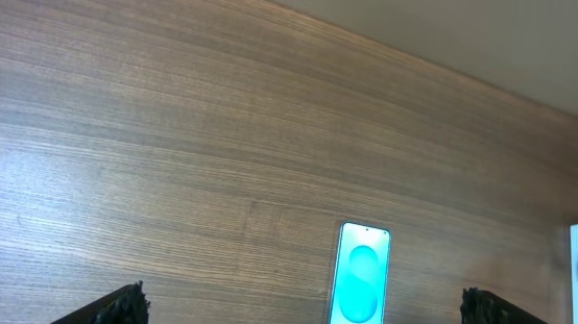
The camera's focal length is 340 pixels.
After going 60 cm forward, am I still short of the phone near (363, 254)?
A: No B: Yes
A
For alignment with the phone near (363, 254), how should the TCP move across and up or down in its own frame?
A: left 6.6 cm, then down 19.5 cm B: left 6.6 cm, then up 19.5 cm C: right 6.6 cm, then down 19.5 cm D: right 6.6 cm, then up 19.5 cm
C
